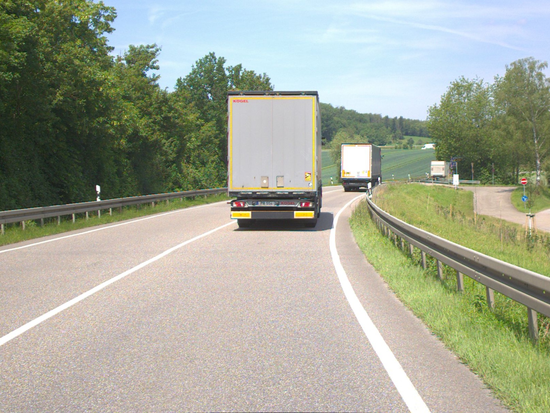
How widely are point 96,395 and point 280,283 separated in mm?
8894

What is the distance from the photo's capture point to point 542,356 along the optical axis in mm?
9000

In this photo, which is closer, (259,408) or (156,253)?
(259,408)

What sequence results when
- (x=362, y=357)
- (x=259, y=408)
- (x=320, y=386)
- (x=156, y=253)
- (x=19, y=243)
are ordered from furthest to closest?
(x=19, y=243) > (x=156, y=253) > (x=362, y=357) > (x=320, y=386) > (x=259, y=408)

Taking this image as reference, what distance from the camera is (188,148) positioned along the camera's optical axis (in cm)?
7416

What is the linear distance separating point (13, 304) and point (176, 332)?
11.0ft

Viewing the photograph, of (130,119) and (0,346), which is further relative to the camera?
(130,119)

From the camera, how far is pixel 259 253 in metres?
23.4

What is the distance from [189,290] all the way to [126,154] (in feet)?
146

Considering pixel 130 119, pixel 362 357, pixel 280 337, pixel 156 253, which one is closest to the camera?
pixel 362 357

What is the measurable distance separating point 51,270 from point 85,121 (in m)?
27.4

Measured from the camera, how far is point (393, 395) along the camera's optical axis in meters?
8.38

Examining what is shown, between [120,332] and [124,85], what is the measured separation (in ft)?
148

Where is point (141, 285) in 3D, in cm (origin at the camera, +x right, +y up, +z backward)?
(-190, -111, -1671)

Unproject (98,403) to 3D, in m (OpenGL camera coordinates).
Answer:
(-1.23, -1.36, -8.18)

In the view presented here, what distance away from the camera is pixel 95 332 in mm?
11767

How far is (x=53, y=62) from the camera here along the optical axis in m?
40.6

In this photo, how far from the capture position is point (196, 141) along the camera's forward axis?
7550cm

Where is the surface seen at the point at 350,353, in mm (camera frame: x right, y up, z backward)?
(663, -1282, -10380)

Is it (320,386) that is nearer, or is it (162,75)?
(320,386)

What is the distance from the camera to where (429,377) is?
30.1ft

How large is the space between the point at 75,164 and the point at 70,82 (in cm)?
535

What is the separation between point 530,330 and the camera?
1027 cm
